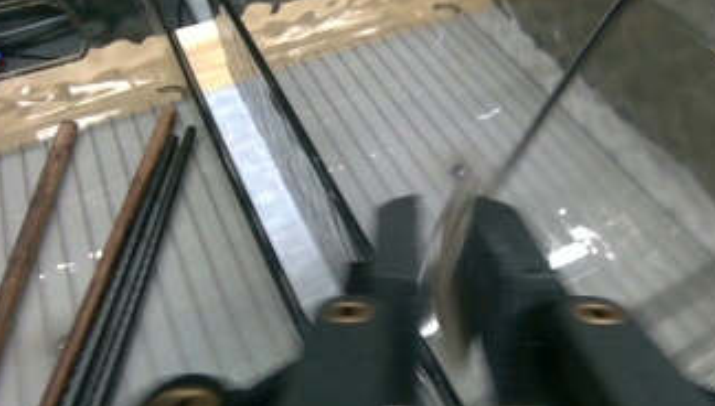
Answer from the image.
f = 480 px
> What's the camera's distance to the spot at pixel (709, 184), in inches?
7.8
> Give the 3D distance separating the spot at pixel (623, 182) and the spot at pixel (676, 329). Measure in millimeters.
73
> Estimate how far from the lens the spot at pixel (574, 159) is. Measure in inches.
8.9
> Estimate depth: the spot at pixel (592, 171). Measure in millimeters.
221
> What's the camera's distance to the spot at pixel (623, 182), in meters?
0.217
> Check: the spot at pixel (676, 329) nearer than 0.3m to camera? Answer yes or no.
yes
